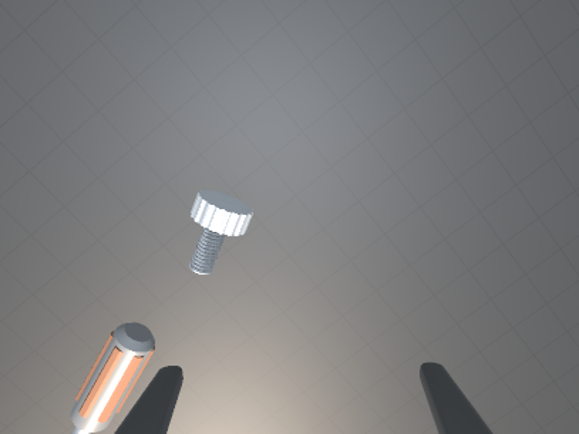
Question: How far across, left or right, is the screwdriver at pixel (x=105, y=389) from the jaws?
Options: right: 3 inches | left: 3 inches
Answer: left: 3 inches

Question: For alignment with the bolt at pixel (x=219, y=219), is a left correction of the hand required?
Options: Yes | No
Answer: Yes

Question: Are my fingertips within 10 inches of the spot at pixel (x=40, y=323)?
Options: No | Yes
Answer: Yes

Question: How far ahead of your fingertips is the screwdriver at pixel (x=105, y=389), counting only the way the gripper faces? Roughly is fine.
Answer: 2 inches.

